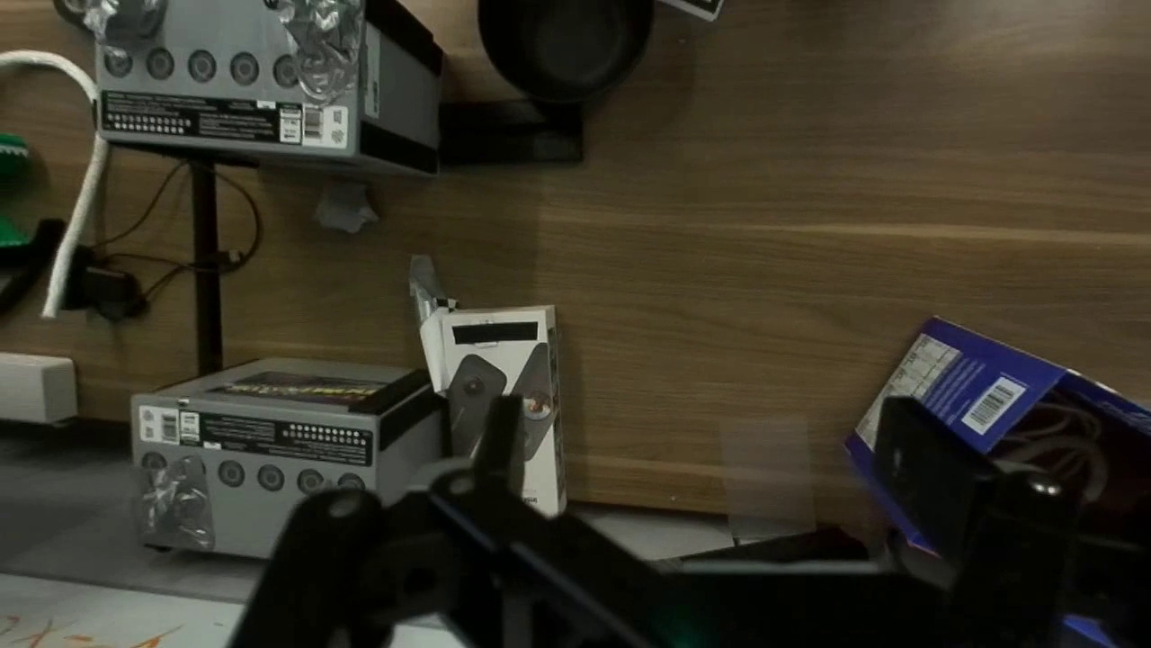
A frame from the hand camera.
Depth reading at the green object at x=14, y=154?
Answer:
roughly 75.8 cm
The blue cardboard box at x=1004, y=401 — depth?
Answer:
roughly 49.0 cm
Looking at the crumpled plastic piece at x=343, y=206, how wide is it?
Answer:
roughly 6.1 cm
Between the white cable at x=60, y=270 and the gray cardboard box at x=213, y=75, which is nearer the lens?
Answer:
the gray cardboard box
